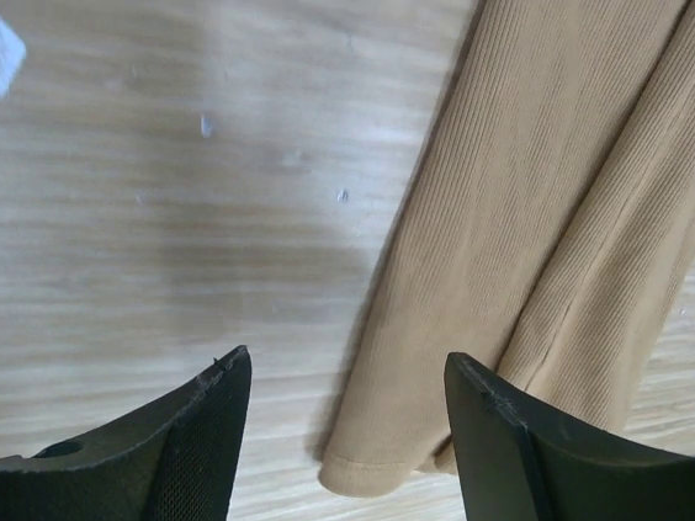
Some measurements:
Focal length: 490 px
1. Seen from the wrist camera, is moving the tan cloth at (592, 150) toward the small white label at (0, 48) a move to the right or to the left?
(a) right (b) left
b
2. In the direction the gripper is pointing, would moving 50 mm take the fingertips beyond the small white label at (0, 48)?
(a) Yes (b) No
a
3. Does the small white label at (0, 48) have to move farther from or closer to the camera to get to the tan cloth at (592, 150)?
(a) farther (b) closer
a
